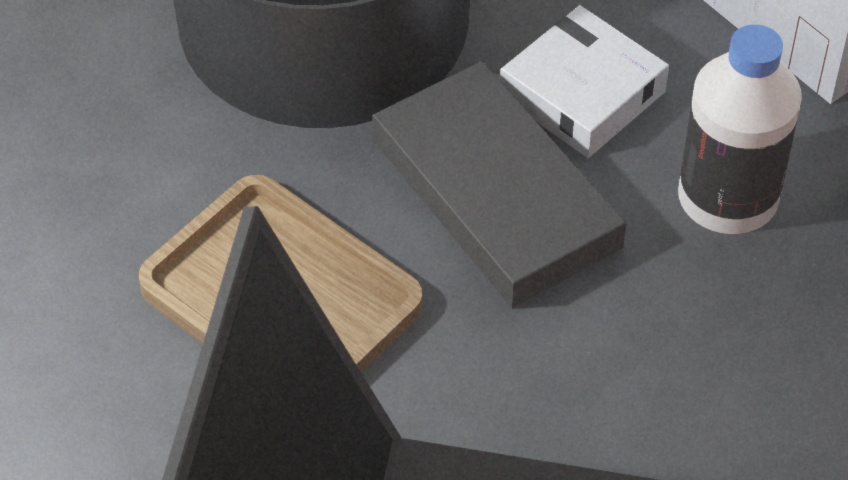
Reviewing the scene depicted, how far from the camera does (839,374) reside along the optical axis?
1.279m

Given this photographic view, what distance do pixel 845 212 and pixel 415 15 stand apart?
0.294 m

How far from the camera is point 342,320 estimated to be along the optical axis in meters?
1.297

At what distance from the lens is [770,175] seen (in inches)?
51.24

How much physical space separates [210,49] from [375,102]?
0.109 meters

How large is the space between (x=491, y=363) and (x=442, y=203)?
109 millimetres

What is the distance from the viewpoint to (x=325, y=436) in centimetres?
114.3

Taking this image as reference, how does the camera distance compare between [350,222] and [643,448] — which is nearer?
[643,448]

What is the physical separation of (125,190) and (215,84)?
0.311 feet

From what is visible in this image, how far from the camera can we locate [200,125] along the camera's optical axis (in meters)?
1.391

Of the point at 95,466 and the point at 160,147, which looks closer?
the point at 95,466

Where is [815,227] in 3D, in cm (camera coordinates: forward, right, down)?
(134.4, 24.3, -0.8)

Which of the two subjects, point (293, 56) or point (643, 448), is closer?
point (643, 448)

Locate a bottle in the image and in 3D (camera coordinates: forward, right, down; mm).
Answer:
(740, 134), at (1264, 184, -62)

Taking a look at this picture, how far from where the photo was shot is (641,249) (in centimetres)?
133.3

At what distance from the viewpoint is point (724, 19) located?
1.448 meters

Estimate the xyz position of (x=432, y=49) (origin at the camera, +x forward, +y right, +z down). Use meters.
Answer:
(1.376, 0.005, -0.121)

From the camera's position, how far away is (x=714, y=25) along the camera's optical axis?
144.4 centimetres
